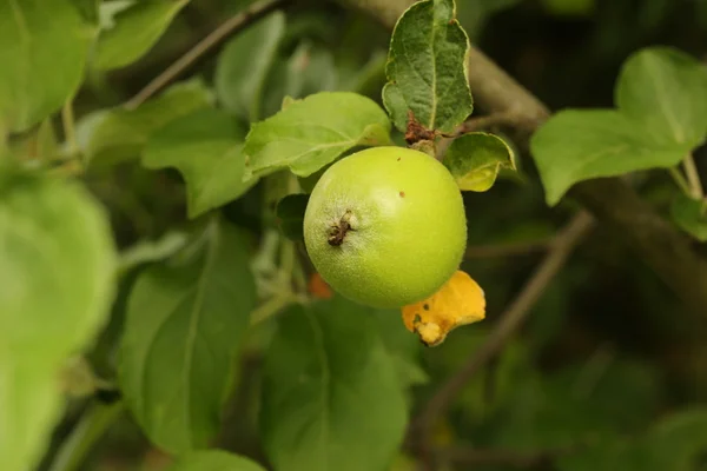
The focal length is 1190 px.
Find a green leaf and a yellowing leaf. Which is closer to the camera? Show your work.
Green leaf: at (187, 339), depth: about 36.3 cm
Yellowing leaf: at (445, 310), depth: about 30.0 cm
Depths: 30.0 < 36.3
Closer to the camera: yellowing leaf
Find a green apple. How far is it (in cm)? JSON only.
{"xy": [385, 226], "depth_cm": 27.3}
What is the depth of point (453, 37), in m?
0.297
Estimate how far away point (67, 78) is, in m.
0.304
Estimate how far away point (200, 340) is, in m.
0.361
